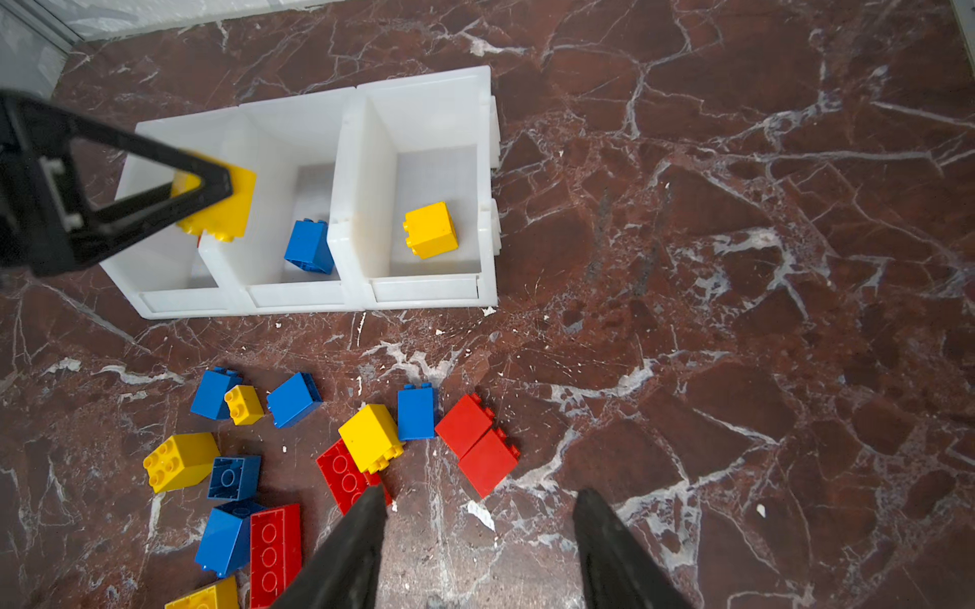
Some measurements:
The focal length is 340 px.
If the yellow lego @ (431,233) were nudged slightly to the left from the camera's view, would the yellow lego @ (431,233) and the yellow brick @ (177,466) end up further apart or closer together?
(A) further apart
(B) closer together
B
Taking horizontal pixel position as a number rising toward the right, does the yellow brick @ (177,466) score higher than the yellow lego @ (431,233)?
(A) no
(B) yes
A
